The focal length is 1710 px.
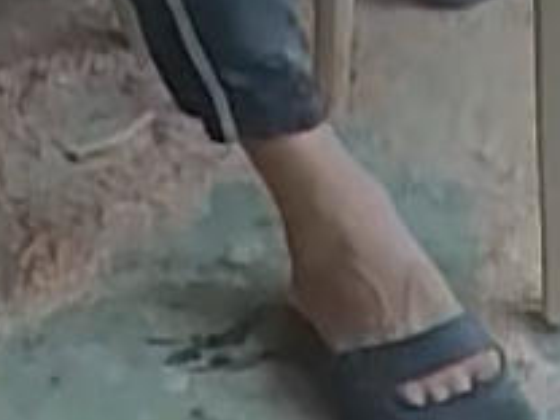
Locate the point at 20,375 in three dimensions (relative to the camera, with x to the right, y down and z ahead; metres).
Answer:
(-0.191, 0.122, 1.268)

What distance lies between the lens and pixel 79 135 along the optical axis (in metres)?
1.540

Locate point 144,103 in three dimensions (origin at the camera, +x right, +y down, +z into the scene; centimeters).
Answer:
(-12.6, -9.9, 160.3)

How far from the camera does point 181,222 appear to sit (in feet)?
4.703

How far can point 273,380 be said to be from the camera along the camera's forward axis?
3.918ft

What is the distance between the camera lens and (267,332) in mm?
1231

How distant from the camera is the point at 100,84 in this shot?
1.652 meters

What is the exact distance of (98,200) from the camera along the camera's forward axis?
145.8 cm

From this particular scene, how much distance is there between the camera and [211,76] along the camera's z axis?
118.4cm

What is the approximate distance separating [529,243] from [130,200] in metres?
0.362

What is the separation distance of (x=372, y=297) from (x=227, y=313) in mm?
145

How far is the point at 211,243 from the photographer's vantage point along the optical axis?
1374 mm

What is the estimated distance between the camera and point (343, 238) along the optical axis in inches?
45.80

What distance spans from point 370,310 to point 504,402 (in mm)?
139

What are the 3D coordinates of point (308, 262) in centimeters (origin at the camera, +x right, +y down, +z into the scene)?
(2.0, 3.7, 122.2)
